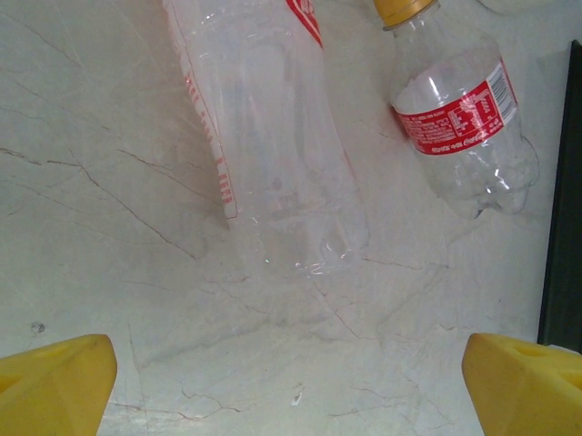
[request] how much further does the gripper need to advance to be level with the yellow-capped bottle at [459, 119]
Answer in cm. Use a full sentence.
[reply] The remaining forward travel before the fingers are even with the yellow-capped bottle at [459, 119] is 12.9 centimetres.
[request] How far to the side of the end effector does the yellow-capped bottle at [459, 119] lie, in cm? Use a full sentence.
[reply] The off-center distance of the yellow-capped bottle at [459, 119] from the gripper centerline is 9.4 centimetres right.
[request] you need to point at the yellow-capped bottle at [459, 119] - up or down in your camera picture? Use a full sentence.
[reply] The gripper, to aim squarely at the yellow-capped bottle at [459, 119], must move in the image up.
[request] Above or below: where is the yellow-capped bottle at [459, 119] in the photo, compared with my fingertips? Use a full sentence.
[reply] In the photo, the yellow-capped bottle at [459, 119] is above the fingertips.
